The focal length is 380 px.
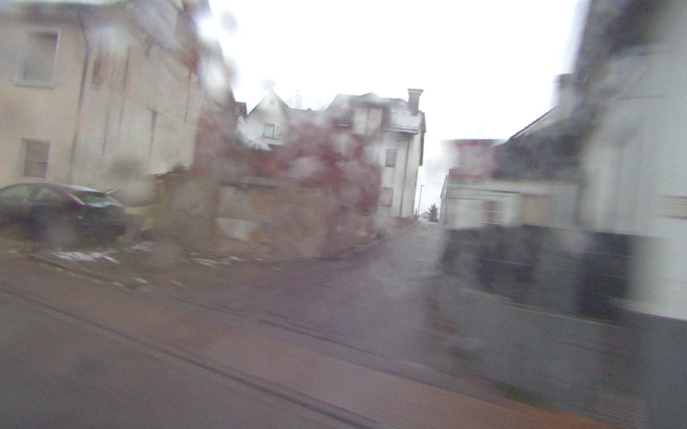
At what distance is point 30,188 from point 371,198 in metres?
12.1

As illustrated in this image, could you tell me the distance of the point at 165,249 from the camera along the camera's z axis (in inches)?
424

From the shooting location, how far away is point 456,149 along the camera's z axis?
5583 mm

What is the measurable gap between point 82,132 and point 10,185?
9.75 ft

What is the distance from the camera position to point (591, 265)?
3.77 meters

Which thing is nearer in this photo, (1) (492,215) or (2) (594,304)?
(2) (594,304)

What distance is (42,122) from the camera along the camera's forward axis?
40.4 ft

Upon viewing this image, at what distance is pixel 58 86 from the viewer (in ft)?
40.4

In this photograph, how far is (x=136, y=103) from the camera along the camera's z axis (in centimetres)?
1406

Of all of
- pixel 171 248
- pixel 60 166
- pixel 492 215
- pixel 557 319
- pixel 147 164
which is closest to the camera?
pixel 557 319

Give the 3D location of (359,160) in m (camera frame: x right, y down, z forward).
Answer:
(0.57, -1.89, 13.98)

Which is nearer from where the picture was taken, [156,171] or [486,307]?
[486,307]

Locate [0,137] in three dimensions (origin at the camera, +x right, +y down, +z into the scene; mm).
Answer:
(-10765, -2319, 12042)

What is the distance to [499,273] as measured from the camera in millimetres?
4924

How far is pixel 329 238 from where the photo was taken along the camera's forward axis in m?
11.7

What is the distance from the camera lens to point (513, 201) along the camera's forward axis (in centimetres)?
943

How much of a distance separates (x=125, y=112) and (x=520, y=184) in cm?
1305

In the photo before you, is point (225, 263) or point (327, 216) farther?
point (327, 216)

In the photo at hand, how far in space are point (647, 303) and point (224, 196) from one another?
32.5 ft

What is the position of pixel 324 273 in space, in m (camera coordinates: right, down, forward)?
(-0.45, 1.33, 8.85)

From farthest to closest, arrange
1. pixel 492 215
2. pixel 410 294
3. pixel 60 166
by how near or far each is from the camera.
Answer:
pixel 60 166 → pixel 492 215 → pixel 410 294

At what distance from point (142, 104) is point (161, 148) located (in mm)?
1770

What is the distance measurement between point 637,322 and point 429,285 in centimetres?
527
